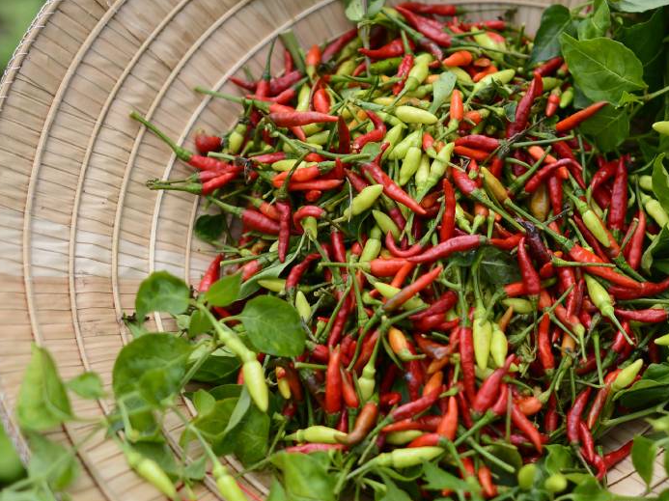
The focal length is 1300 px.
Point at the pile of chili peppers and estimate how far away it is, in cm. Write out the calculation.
Position in the image: (425, 235)
Opposite edges: (282, 54), (615, 461)
Size in the image = sqrt((615 - 282)^2 + (461 - 54)^2) = 526 px
Physical size: about 21.5 cm
Distance = focal length * physical size / size in the image = 1300 * 21.5 / 526 = 53.1 cm
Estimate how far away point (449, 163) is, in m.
0.53
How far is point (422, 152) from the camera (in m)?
0.53
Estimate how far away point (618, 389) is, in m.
0.50
